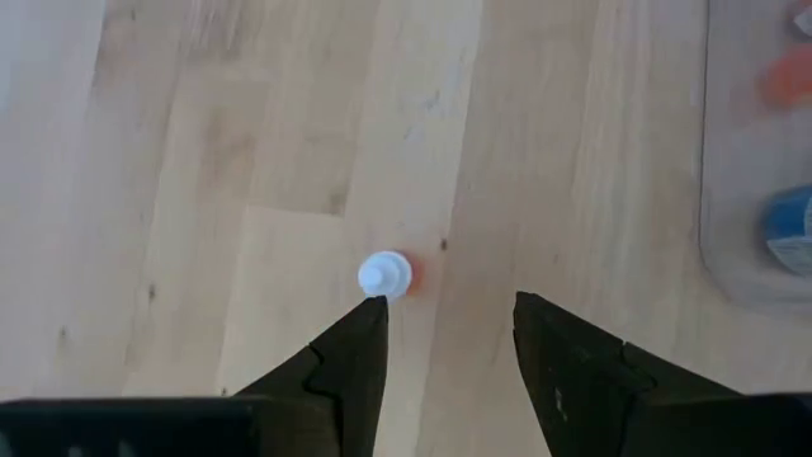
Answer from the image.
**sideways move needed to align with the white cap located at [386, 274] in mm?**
Left by 20 millimetres.

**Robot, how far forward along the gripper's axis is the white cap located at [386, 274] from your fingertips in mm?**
55 millimetres.

